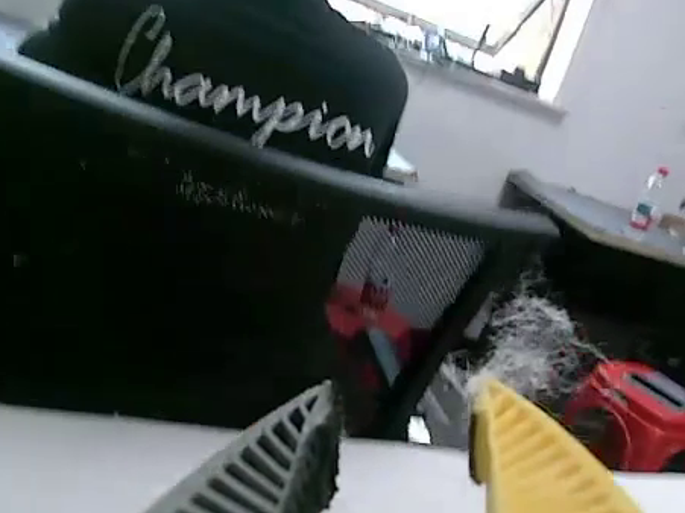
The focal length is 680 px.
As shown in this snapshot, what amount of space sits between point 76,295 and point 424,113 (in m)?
1.81

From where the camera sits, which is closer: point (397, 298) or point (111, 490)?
point (111, 490)

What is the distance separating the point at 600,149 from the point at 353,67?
187.4 cm

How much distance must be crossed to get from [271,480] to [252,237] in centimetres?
53.6

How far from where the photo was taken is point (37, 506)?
386 millimetres

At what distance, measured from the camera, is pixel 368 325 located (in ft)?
2.35

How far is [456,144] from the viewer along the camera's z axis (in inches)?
92.57

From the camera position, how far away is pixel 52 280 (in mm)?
644

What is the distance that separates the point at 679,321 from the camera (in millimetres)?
2333

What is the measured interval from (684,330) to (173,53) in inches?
82.10

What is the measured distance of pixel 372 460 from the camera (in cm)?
51.8

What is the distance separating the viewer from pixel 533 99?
2.33 metres

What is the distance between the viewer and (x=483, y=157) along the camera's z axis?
2.38 metres

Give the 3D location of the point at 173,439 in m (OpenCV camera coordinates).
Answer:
(-0.112, 0.122, 0.468)

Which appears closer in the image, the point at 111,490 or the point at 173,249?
the point at 111,490

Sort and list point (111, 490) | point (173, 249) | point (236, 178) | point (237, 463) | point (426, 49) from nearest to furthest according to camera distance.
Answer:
point (237, 463), point (111, 490), point (236, 178), point (173, 249), point (426, 49)

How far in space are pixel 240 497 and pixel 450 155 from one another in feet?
7.65

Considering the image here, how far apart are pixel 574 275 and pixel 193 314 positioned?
77.15 inches

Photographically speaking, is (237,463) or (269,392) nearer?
(237,463)

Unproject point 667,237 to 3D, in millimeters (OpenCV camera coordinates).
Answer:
(1056, -62, 2165)

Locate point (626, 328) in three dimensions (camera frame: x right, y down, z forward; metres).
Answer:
(1.047, 0.266, 2.464)

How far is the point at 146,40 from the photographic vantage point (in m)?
0.72

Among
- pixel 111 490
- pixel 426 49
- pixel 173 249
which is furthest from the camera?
pixel 426 49
